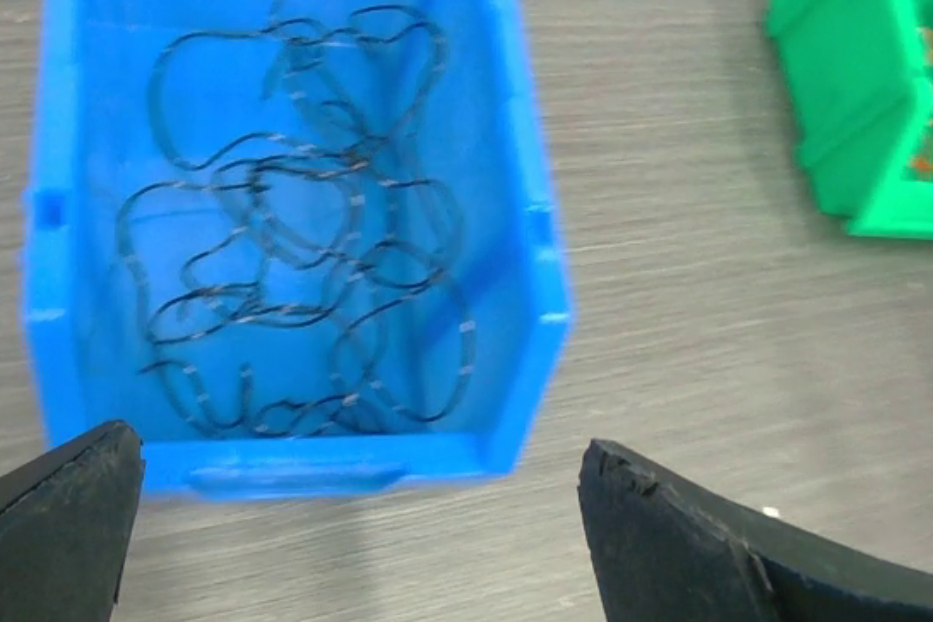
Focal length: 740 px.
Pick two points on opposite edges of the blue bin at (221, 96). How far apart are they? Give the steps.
Physical span ~ 15.4 cm
Opposite edges: (28, 226), (555, 226)
Apparent span = 555 - 28 = 527 px
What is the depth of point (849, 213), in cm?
39.4
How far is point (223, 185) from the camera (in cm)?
32.3
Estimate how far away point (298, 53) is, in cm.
35.8
